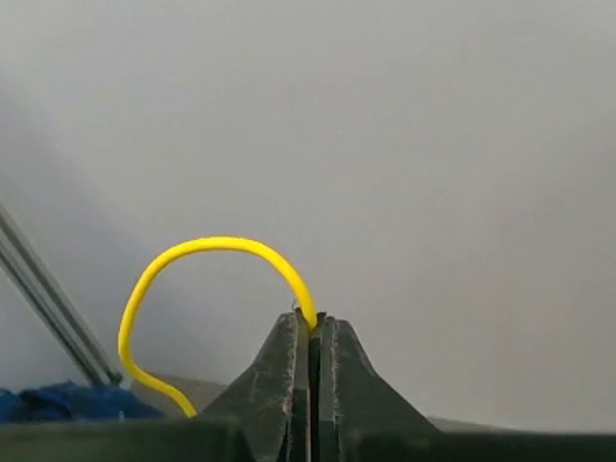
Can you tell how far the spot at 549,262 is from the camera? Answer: 47.6 centimeters
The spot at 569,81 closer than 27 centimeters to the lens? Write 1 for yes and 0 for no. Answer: 0
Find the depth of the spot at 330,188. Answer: 50.7 centimeters
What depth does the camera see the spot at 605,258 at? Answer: 45.5 centimeters
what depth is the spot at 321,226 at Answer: 53.7 centimeters
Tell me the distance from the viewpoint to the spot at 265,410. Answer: 8.8 centimeters
